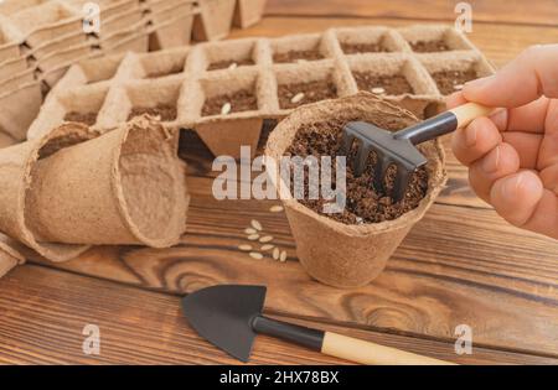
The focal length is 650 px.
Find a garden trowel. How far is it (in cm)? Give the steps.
Location: (247, 322)
Edges: (182, 305), (445, 362)
Span in the image = √((445 - 182)² + (362 - 305)²) = 269 px
True span ≈ 13.6 cm
Distance = focal length × true span / span in the image = 650 × 13.6 / 269 = 32.9 cm
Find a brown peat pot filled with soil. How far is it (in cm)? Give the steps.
Location: (365, 204)
Edges: (342, 98), (360, 284)
Span in the image = √((360 - 342)² + (284 - 98)²) = 187 px
True span ≈ 9.1 cm
Distance = focal length × true span / span in the image = 650 × 9.1 / 187 = 31.6 cm
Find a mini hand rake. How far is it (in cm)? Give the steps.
Location: (403, 144)
Edges: (354, 162), (491, 109)
Span in the image = √((491 - 354)² + (162 - 109)²) = 147 px
True span ≈ 6.9 cm
Distance = focal length × true span / span in the image = 650 × 6.9 / 147 = 30.5 cm
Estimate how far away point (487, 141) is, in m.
0.337
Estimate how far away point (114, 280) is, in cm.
35.3
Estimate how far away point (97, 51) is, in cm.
45.2
